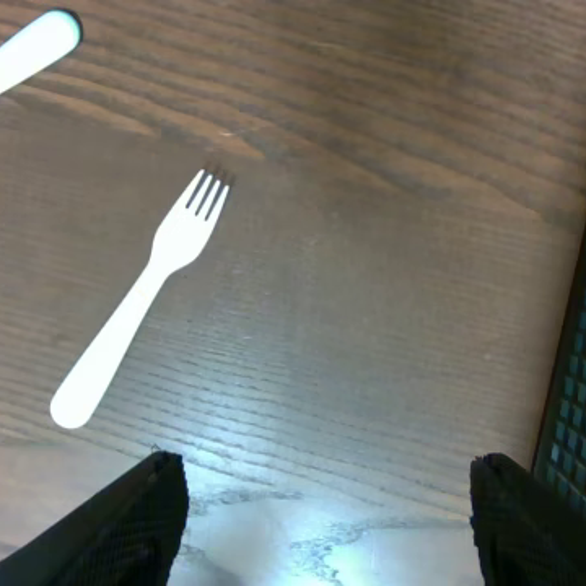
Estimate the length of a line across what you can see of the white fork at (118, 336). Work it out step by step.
True size: about 16.2 cm
Endpoints: (63, 425), (217, 180)
Size in the image = sqrt((217 - 63)^2 + (425 - 180)^2) = 289 px
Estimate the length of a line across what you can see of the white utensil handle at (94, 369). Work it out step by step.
True size: about 10.2 cm
Endpoints: (60, 425), (156, 272)
Size in the image = sqrt((156 - 60)^2 + (425 - 272)^2) = 181 px
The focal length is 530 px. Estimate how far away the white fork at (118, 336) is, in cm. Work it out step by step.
Distance = focal length * true size / size in the image = 530 * 16.2 / 289 = 29.7 cm
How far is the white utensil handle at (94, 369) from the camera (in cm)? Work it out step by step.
Distance = focal length * true size / size in the image = 530 * 10.2 / 181 = 29.9 cm
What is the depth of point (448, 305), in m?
0.304
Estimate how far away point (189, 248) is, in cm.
29.2
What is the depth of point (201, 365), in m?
0.299
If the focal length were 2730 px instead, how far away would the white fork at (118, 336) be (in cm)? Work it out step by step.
Distance = focal length * true size / size in the image = 2730 * 16.2 / 289 = 153.0 cm
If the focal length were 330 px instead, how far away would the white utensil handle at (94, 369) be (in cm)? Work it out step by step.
Distance = focal length * true size / size in the image = 330 * 10.2 / 181 = 18.6 cm
